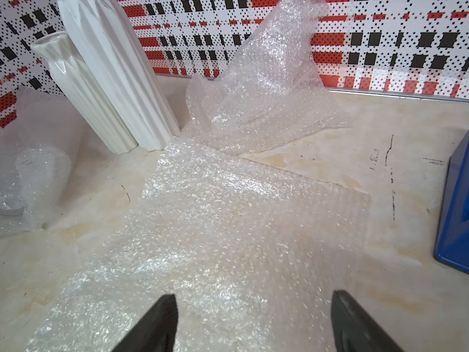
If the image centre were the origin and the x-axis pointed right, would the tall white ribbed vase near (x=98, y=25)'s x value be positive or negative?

negative

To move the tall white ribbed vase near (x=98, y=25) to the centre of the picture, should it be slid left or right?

right

